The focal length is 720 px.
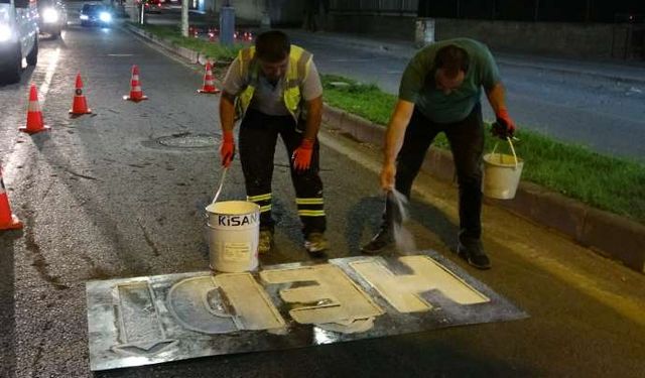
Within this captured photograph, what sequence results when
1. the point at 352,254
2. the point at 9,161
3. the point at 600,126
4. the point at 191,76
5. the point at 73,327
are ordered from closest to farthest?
the point at 73,327 < the point at 352,254 < the point at 9,161 < the point at 600,126 < the point at 191,76

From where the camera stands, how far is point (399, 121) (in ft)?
14.5

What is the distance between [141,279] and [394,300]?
61.1 inches

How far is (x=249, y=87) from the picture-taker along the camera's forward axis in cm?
457

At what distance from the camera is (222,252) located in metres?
4.47

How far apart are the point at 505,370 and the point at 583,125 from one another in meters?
7.58

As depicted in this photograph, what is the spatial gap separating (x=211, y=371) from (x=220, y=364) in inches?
2.9

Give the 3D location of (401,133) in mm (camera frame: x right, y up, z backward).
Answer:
(489, 342, -4469)

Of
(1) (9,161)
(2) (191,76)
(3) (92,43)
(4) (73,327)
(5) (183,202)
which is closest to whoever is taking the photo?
(4) (73,327)

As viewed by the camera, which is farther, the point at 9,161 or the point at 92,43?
the point at 92,43

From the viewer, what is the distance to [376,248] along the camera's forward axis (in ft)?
16.7

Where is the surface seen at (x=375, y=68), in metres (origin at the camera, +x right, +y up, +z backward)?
(1.41, 3.22, -19.23)

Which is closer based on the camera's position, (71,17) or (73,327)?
(73,327)

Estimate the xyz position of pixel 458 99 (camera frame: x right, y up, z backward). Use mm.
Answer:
(860, 569, -4590)

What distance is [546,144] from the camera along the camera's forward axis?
7.55m

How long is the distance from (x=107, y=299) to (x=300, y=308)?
1112 mm

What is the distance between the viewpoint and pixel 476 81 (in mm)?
4508

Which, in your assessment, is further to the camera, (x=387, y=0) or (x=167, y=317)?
(x=387, y=0)

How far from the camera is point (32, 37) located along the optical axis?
16.2 meters

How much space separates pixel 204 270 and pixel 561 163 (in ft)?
12.2

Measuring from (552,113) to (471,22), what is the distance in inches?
685

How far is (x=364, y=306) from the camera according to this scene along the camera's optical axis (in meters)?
4.13

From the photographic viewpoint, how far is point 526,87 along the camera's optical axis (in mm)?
14984
